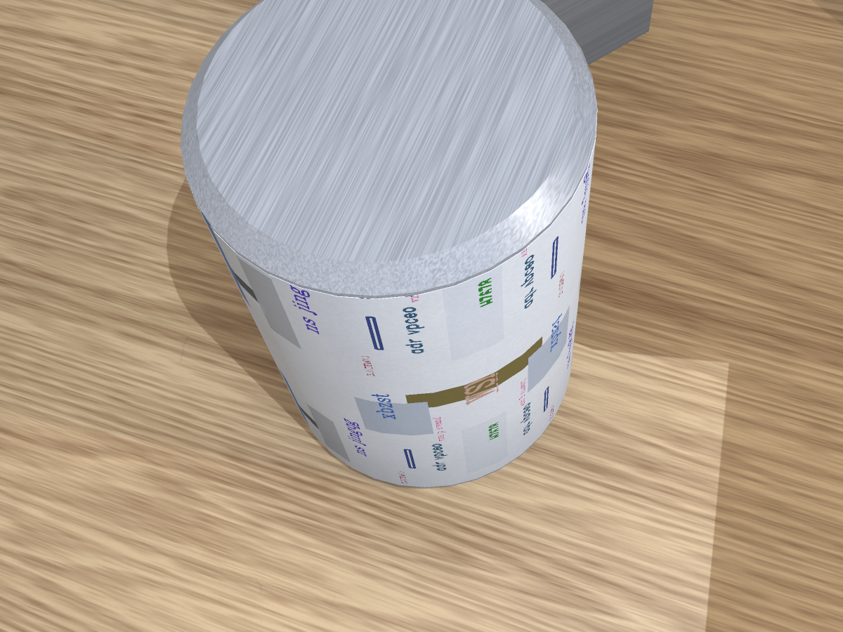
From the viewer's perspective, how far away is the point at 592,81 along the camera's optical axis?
187 millimetres

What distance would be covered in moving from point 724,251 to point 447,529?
10.7cm

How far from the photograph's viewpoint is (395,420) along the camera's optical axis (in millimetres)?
221

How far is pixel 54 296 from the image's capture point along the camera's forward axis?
30.1 centimetres

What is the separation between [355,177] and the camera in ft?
0.581

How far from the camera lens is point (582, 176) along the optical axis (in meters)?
0.179

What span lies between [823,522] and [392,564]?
0.342 feet

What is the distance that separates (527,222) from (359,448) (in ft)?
0.299

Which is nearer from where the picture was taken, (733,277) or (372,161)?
(372,161)

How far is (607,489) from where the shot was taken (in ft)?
0.861

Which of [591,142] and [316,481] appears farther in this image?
[316,481]

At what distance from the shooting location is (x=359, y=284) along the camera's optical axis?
17.1 cm

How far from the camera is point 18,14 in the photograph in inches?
13.81

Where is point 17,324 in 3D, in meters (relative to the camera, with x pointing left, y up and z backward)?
(0.113, -0.002, -0.298)

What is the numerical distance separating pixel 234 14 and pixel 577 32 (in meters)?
0.113

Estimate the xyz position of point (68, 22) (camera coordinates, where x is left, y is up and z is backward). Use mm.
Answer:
(116, 96, -347)

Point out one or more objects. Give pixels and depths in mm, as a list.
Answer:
- can [403,218]: 173 mm

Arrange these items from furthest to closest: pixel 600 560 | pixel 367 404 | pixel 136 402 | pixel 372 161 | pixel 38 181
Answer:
1. pixel 38 181
2. pixel 136 402
3. pixel 600 560
4. pixel 367 404
5. pixel 372 161
